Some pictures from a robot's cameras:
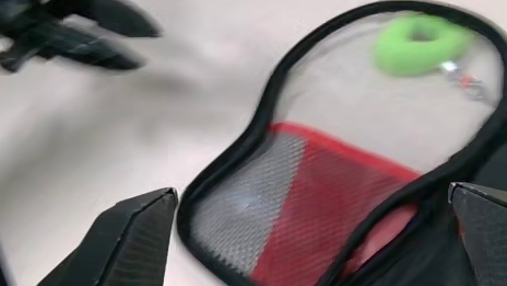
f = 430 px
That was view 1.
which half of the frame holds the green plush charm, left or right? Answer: right
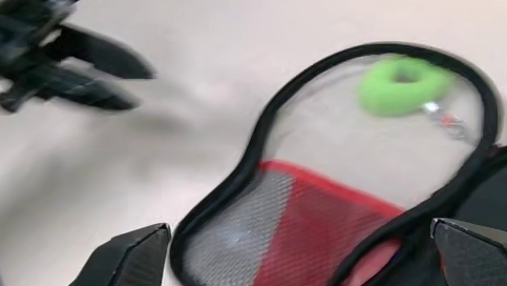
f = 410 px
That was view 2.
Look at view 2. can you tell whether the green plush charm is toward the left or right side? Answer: right
